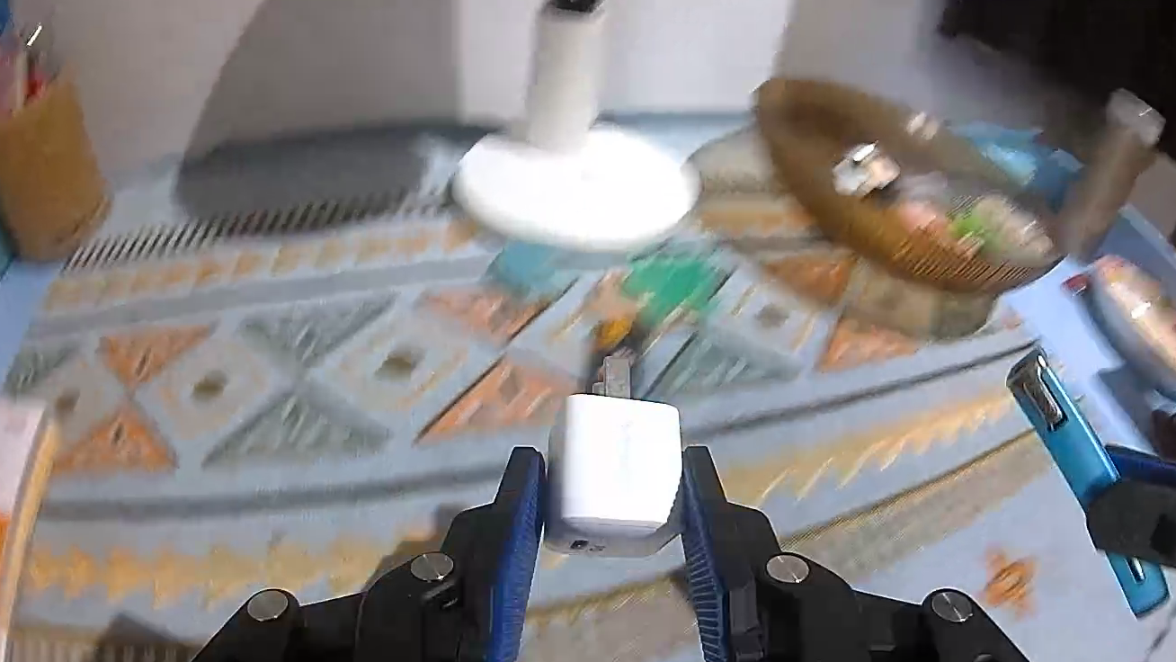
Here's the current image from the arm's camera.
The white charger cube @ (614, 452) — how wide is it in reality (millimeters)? Roughly 26 mm
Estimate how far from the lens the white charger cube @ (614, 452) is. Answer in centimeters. Roughly 10.9 cm
